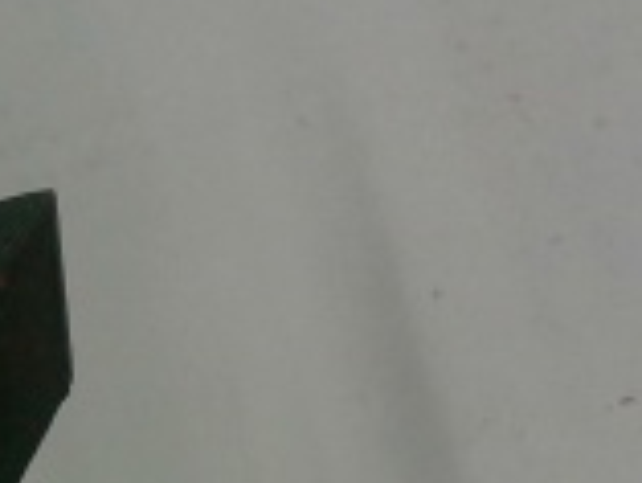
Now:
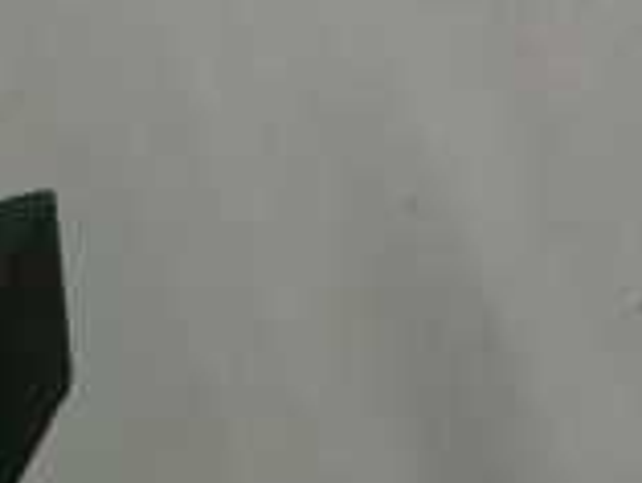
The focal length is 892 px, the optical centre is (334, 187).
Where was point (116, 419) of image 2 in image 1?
[158, 454]
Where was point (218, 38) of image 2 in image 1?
[280, 127]
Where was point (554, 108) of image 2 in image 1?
[564, 221]
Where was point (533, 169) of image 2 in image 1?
[542, 272]
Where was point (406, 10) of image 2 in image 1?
[447, 121]
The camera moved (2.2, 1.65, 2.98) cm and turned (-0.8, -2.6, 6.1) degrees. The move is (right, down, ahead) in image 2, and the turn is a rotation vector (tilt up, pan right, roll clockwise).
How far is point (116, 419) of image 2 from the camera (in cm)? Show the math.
In image 1: (158, 454)
Lens distortion: small
Without the rotation = (158, 454) rotated by (0.8, 2.6, -6.1) degrees = (229, 453)
Shift in x = 229 − 116 = 113 px
Pixels from centre = 229 − 334 = -105 px
Depth = (focal length × move right − pixels from centre × move ahead) / shift = (892 × 2.2 − (-105) × 2.98) / 113 = (1962.4 − (-312.9)) / 113 = 2275.3 / 113 = 20.1 cm
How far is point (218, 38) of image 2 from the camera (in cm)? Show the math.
In image 1: (280, 127)
Lens distortion: small
Without the rotation = (280, 127) rotated by (0.8, 2.6, -6.1) degrees = (314, 119)
Shift in x = 314 − 218 = 96 px
Pixels from centre = 314 − 334 = -20 px
Depth = (focal length × move right − pixels from centre × move ahead) / shift = (892 × 2.2 − (-20) × 2.98) / 96 = (1962.4 − (-59.6)) / 96 = 2022 / 96 = 21.1 cm
